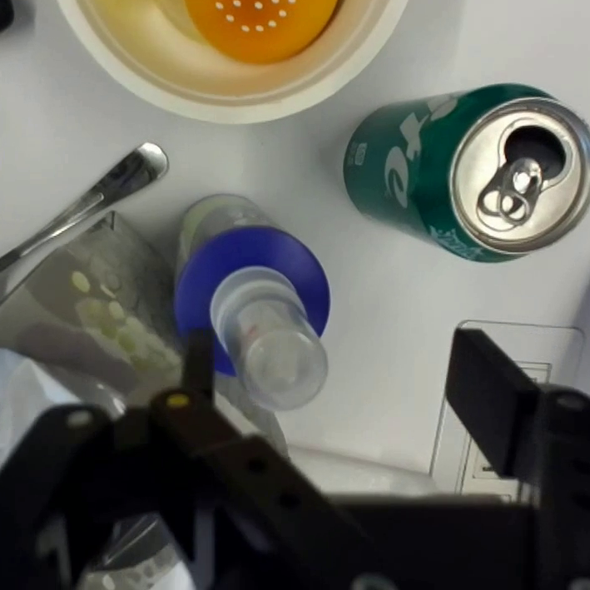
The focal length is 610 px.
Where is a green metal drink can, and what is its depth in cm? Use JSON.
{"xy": [471, 164], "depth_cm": 21.6}
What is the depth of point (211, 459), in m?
0.096
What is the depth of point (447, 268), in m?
0.349
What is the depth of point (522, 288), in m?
0.355
